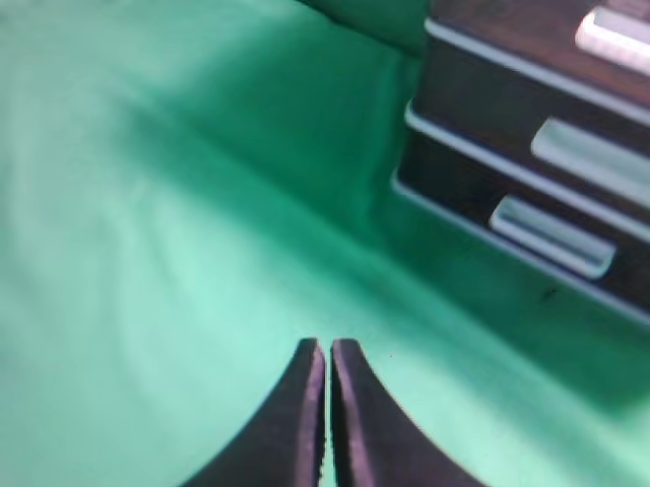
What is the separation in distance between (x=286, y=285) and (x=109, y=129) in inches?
11.10

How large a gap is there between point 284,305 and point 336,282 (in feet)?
0.17

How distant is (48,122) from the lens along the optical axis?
21.91 inches

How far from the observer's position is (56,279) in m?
0.44

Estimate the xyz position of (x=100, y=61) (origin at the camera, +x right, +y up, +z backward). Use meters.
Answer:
(-0.281, 0.203, -0.622)

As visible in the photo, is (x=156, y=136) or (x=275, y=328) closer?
(x=275, y=328)

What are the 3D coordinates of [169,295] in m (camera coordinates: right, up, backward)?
(-0.137, -0.061, -0.433)

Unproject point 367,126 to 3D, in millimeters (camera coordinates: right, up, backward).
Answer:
(45, 112, -564)

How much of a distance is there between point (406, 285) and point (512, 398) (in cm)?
12.1

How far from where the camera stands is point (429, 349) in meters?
0.41

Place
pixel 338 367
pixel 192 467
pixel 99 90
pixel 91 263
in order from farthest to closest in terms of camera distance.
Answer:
pixel 99 90, pixel 91 263, pixel 192 467, pixel 338 367

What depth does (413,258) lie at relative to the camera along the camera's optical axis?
46.1cm

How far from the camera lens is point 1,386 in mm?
385

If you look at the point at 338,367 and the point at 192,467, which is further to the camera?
the point at 192,467

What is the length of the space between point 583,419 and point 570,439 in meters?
0.02

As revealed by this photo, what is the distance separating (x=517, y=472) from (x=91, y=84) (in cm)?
58.8

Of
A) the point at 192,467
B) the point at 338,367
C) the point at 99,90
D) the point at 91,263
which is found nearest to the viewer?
the point at 338,367

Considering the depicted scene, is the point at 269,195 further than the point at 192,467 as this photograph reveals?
Yes

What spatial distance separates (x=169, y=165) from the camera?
1.719ft

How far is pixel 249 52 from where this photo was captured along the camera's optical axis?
0.64 meters

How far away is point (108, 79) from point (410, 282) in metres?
0.43

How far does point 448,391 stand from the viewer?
1.279ft

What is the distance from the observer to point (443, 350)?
409 millimetres
